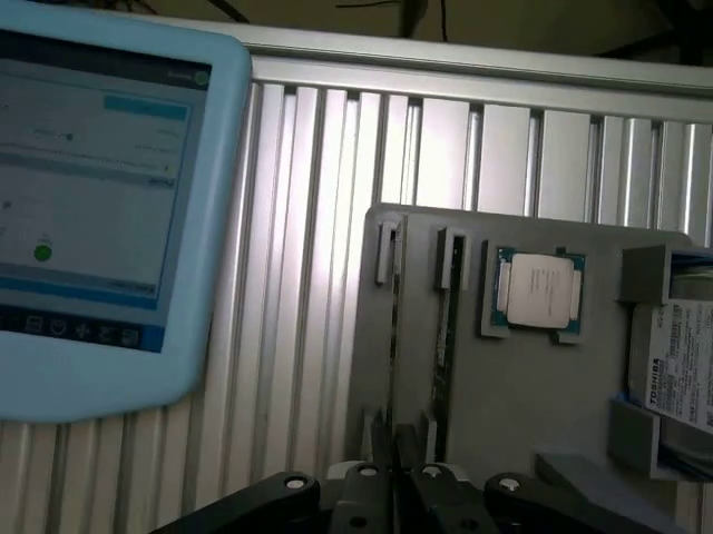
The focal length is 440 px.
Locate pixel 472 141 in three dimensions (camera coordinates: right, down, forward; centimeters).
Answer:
(7.6, -8.5, 28.4)

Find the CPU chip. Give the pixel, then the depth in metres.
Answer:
(538, 292), 0.256 metres

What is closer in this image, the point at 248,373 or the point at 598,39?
the point at 248,373

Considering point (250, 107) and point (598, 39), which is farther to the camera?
point (598, 39)

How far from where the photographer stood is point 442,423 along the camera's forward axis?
0.251 meters

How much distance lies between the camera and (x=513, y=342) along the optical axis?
0.880ft

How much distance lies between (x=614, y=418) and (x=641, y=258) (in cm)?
9.7

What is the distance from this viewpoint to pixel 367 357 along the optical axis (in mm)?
267

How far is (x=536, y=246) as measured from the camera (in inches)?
10.65

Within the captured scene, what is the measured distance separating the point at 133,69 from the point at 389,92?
15.3cm

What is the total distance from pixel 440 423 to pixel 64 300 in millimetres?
221

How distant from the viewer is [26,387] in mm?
228

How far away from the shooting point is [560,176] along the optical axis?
281 millimetres

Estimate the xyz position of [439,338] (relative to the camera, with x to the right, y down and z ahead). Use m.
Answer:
(0.050, 0.040, 0.261)

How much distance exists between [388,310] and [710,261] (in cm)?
16.9

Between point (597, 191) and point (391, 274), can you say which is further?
point (597, 191)

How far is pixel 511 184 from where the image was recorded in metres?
0.279

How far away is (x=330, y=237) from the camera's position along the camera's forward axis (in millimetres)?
277

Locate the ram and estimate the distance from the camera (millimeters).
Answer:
[446,323], 254 millimeters
